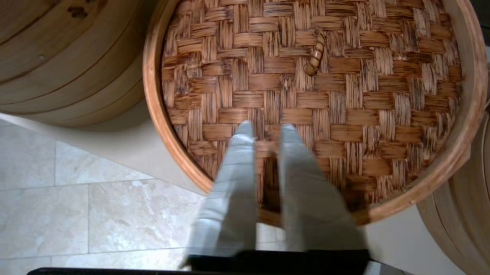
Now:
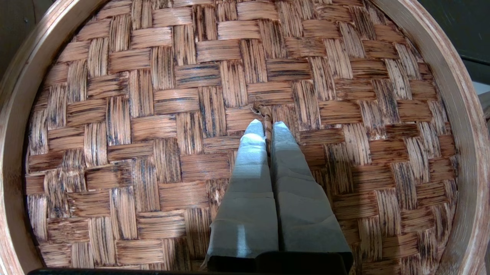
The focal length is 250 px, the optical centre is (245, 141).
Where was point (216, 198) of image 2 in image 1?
[285, 85]
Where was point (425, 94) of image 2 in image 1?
[442, 35]
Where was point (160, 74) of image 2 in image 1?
[254, 7]
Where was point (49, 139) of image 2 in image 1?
[178, 46]
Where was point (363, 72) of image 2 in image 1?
[394, 15]
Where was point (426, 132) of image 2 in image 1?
[438, 61]
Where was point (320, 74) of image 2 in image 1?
[362, 13]
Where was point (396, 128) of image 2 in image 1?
[414, 54]
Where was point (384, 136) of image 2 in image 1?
[405, 58]
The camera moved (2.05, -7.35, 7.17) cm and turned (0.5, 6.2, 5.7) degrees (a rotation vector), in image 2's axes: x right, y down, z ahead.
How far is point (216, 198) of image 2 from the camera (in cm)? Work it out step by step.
In image 1: (285, 85)
Lens distortion: small
Without the rotation = (285, 85) rotated by (-0.5, -6.2, -5.7) degrees = (252, 86)
Parallax in y = 86 - 198 = -112 px
Pixels from centre = 86 - 141 = -55 px
Depth = (focal length · move down - pixels from centre · move ahead) / parallax = (250 · (-7.35) - (-55) · 7.17) / (-112) = (-1837.5 - (-394.35)) / (-112) = -1443.15 / (-112) = 12.9 cm
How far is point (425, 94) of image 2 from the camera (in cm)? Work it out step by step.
In image 1: (442, 35)
Lens distortion: small
Without the rotation = (442, 35) rotated by (-0.5, -6.2, -5.7) degrees = (391, 29)
Parallax in y = 29 - 94 = -65 px
Pixels from centre = 29 - 141 = -112 px
Depth = (focal length · move down - pixels from centre · move ahead) / parallax = (250 · (-7.35) - (-112) · 7.17) / (-65) = (-1837.5 - (-803.04)) / (-65) = -1034.46 / (-65) = 15.9 cm
